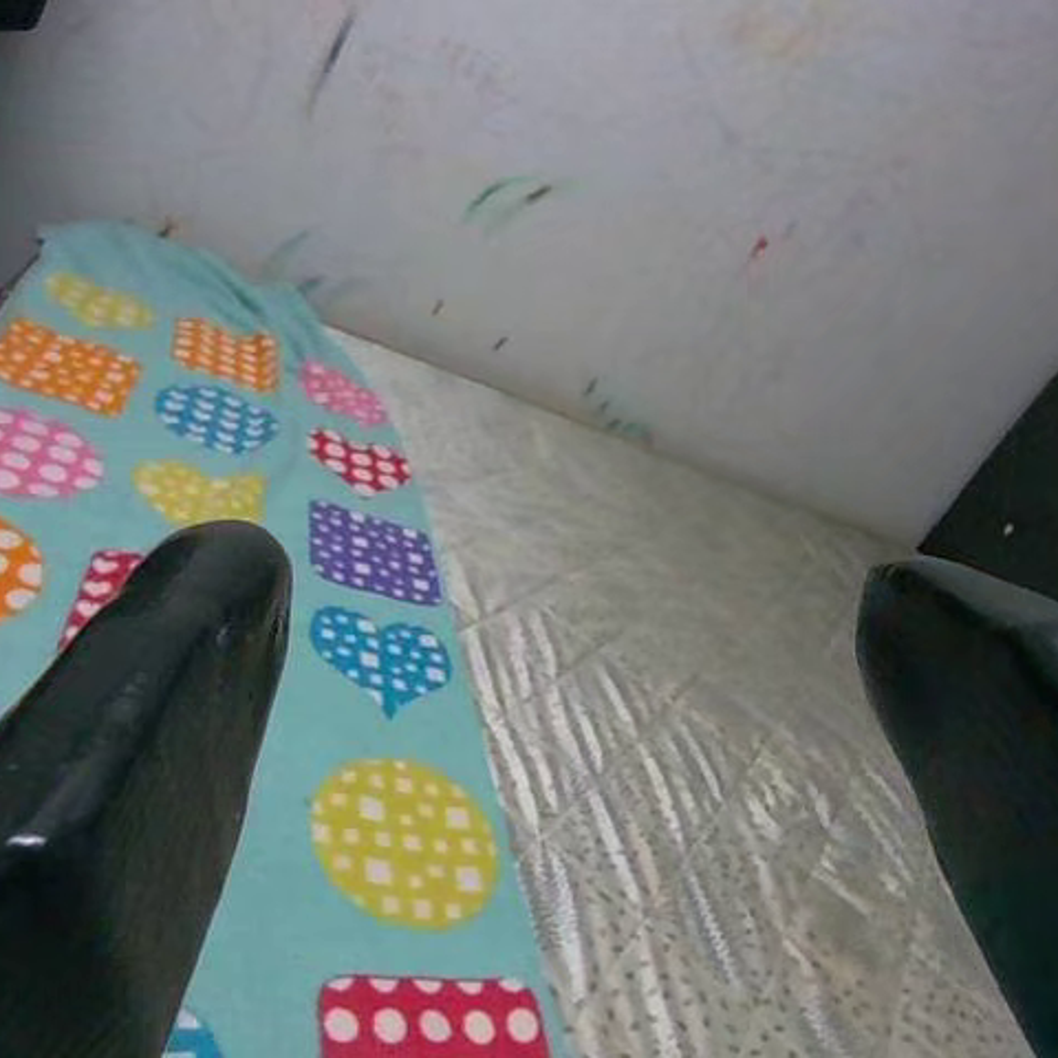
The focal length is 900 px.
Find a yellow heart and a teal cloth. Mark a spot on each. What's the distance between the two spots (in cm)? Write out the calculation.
Yellow heart: pixel (192, 497), depth ≈ 79.3 cm
Teal cloth: pixel (285, 935), depth ≈ 49.5 cm
Gap in the image plane ≈ 30.0 cm
Depth gap = 79.3 - 49.5 = 29.8 cm
Total distance = √(gap in the image plane² + depth gap²) = √(30.0² + 29.8²) = 42.3 cm
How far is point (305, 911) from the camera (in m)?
0.51
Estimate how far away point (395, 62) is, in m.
1.20
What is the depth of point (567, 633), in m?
0.91
